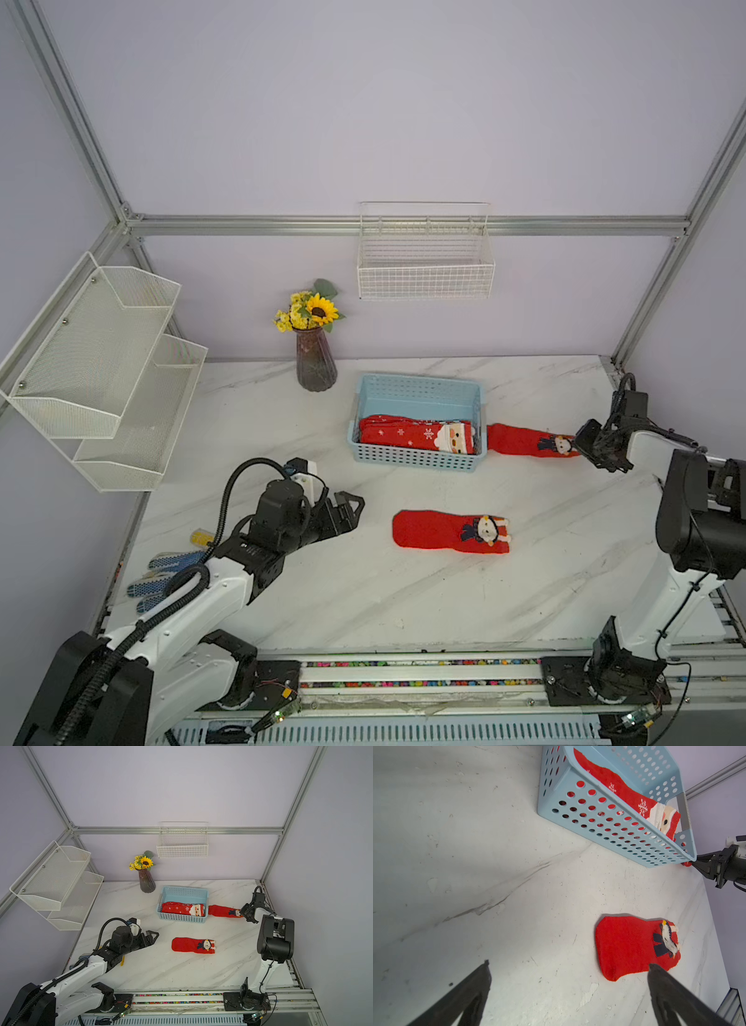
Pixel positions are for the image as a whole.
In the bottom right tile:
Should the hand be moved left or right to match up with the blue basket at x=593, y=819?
right

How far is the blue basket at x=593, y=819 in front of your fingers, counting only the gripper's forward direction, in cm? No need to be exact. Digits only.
15

